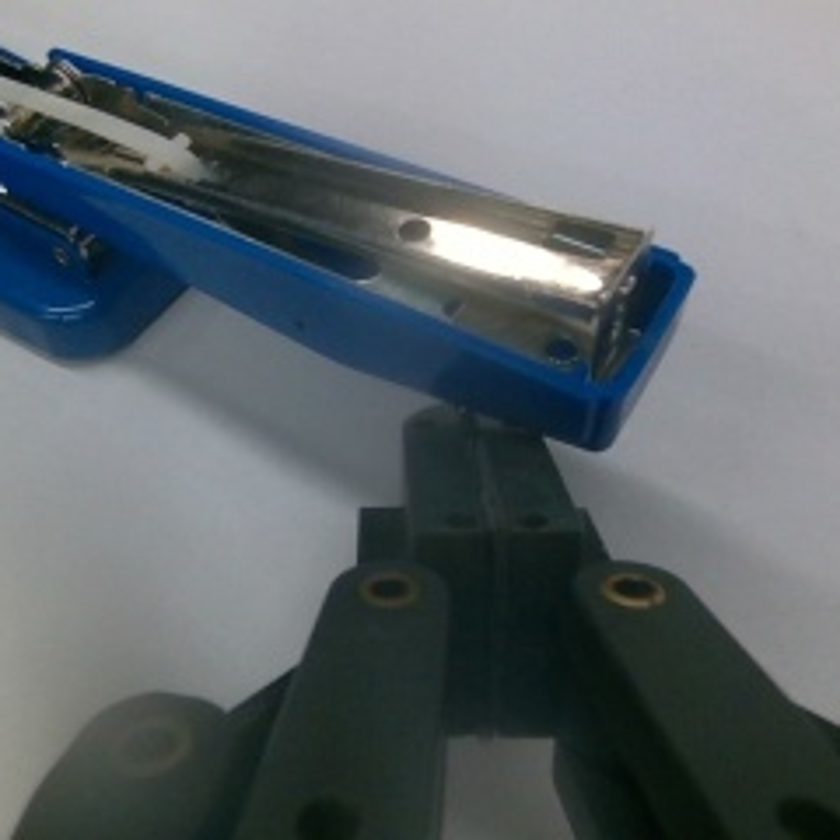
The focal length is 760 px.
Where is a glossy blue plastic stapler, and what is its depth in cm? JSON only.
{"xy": [57, 187], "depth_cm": 11.4}
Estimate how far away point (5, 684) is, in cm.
10.2
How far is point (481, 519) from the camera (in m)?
0.075
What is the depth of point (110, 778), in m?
0.051
